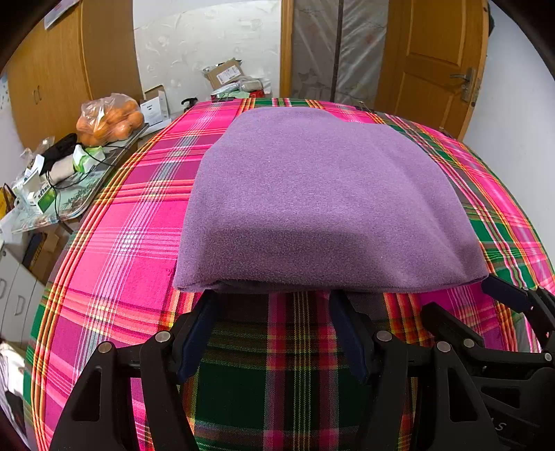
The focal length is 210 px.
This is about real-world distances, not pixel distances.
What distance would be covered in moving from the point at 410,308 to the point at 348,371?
0.061m

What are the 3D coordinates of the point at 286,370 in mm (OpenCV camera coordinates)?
(5, 72, 100)

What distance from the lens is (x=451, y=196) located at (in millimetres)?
139

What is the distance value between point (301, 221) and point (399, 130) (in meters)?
0.387

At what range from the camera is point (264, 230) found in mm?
101

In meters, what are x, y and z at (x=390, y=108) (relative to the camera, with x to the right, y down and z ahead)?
(0.851, -0.959, 1.210)

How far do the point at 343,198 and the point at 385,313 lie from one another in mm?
78

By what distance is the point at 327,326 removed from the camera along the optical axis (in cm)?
11.6

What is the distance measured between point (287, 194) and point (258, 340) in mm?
83

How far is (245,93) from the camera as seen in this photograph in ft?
3.160

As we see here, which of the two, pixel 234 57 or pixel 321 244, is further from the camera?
pixel 234 57

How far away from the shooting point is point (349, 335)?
0.080m

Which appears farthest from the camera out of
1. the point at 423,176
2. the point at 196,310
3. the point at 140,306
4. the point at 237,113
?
the point at 237,113

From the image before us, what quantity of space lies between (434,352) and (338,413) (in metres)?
0.062

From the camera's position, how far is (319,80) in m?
1.335

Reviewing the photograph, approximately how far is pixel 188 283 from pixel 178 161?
19.1 centimetres

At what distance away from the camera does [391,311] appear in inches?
4.71

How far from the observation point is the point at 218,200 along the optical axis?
0.114 m

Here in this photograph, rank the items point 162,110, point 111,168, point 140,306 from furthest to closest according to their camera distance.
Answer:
point 162,110 → point 111,168 → point 140,306

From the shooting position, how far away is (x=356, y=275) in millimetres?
98

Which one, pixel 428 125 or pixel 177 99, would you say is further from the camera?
pixel 177 99

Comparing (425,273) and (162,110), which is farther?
(162,110)

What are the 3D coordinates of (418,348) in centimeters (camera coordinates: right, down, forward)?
(5.9, 4.6, 6.5)
